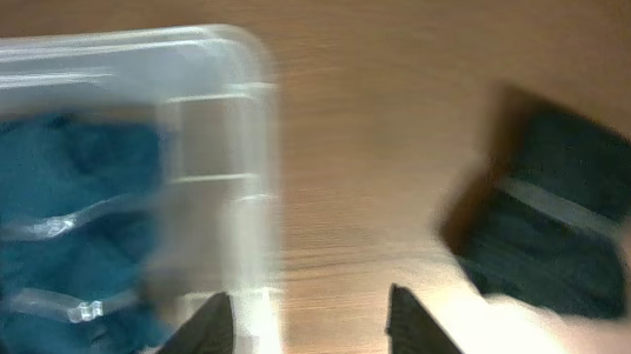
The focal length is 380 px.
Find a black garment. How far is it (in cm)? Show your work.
Pixel: (545, 258)
Edges: (539, 304), (585, 121)
Apparent span = √((585 − 539)² + (304 − 121)²) = 189 px
Actual span ≈ 15.1 cm
Depth = focal length × actual span / apparent span = 380 × 15.1 / 189 = 30.4 cm
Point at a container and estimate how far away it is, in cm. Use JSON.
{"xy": [186, 75], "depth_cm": 32.3}
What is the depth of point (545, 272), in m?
0.298
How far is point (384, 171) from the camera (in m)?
0.332
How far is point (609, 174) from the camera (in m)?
0.294
